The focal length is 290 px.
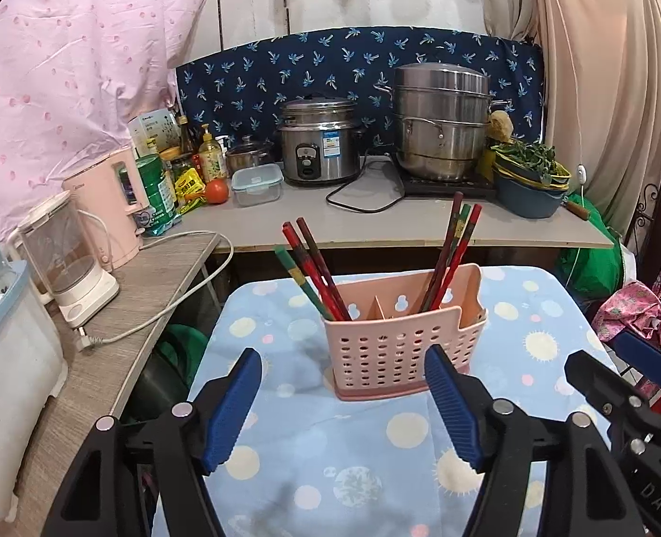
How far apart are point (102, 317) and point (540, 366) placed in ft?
2.41

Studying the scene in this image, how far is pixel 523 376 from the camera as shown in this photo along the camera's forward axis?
0.33m

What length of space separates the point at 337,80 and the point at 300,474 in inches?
43.28

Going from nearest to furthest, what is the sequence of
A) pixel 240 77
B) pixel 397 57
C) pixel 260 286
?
pixel 260 286
pixel 397 57
pixel 240 77

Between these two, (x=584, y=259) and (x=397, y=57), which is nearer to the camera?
(x=584, y=259)

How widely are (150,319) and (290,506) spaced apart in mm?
337

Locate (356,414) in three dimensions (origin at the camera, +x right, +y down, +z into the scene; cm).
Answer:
(3.2, 18.1, 33.0)

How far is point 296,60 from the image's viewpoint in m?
0.85

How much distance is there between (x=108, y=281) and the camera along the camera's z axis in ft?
1.48

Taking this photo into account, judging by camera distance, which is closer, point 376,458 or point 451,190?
point 376,458

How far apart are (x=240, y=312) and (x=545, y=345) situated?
52.9 centimetres

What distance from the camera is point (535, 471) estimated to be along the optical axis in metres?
0.21

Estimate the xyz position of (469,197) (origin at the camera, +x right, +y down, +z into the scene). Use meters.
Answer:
(0.392, -0.202, 0.740)

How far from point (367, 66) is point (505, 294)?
0.88m

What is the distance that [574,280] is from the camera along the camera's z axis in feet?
2.39

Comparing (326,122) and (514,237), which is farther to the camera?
(326,122)

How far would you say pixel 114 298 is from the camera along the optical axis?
450 mm

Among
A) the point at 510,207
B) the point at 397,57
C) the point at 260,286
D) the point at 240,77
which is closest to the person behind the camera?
the point at 260,286

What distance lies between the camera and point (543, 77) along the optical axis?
0.70 m

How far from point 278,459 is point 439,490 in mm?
188

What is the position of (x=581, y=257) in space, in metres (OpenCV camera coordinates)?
(0.818, -0.040, 0.690)

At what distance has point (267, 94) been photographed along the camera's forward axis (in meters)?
0.94

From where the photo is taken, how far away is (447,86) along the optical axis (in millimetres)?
570
